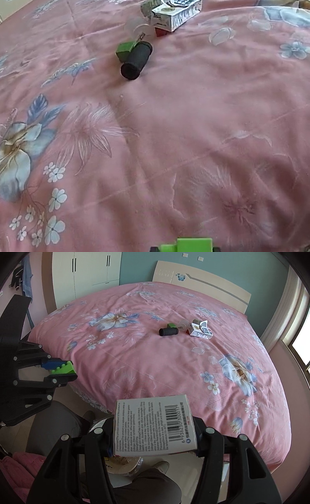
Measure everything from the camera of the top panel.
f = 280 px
**Is the distance from the camera to the bed at (139, 140) smaller than the distance from the camera to the point at (185, 59)? Reply YES or NO.**
YES

**Between the point at (154, 160) and the point at (38, 166), which is at greater depth? Answer in a sentence.**
Comparing how far the point at (154, 160) and the point at (38, 166) are from the camera, the farther is the point at (38, 166).

**Report the point-to-point distance between the bed at (139, 140) and the point at (196, 161). Answer in a sentence.**
The distance separating the bed at (139, 140) and the point at (196, 161) is roughly 7.8 cm.

**How far does the camera sit from the point at (150, 111)? Answer in a sentence.**
Measured from the camera, the point at (150, 111) is 36.4 cm away.

**Depth reading at the point at (271, 138)? Answer in a sentence.**
The point at (271, 138) is at a depth of 27.7 cm.

**does the camera sit more than 38 cm from the point at (91, 230)
Reply YES or NO.**
NO

